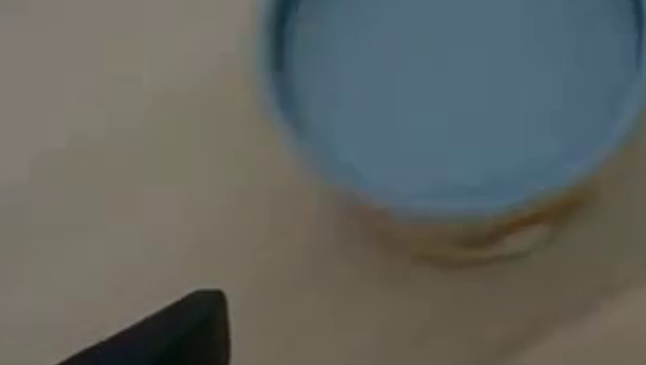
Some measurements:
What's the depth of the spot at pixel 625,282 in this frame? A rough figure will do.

13 centimeters

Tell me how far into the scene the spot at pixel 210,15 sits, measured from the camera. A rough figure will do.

17 centimeters

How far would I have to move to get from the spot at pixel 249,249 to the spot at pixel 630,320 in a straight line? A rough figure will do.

17 centimeters

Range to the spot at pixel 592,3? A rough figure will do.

12 centimeters

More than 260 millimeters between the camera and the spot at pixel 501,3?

no

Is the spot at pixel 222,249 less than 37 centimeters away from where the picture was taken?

yes

